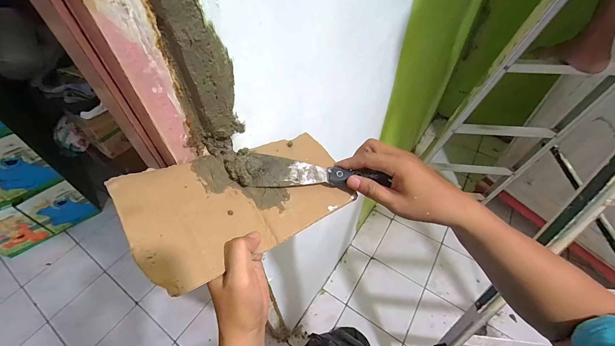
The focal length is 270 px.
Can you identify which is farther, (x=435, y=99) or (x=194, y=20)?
(x=435, y=99)

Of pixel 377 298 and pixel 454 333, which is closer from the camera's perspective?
pixel 454 333

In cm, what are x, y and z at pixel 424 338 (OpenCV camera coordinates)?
(55.4, 78.3, 127.9)

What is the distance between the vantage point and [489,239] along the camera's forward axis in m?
0.308

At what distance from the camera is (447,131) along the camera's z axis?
1.158m

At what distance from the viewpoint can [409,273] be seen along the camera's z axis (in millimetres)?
1515

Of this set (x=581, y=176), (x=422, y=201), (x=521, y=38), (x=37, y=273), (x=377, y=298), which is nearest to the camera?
(x=422, y=201)

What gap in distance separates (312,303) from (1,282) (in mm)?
1812

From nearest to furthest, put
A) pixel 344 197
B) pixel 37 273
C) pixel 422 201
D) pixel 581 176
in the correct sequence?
pixel 422 201 → pixel 344 197 → pixel 581 176 → pixel 37 273

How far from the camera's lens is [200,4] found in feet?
0.796

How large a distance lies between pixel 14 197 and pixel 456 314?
240.2 cm

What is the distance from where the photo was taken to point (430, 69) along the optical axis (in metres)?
1.619

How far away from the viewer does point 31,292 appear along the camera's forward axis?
1496 millimetres

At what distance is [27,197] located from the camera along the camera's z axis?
4.956 ft

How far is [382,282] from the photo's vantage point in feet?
4.862

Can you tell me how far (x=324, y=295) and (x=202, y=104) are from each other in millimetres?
1355

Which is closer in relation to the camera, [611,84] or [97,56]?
[97,56]

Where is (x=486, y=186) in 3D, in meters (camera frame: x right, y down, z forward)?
(1.051, 0.081, 1.594)

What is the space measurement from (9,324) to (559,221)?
2318mm

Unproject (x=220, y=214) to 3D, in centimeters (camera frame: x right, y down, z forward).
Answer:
(-9.7, 4.6, 29.6)

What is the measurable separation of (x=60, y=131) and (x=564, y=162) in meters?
2.474

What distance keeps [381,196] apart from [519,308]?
24.1 centimetres

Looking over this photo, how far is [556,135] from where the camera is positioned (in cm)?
104.1
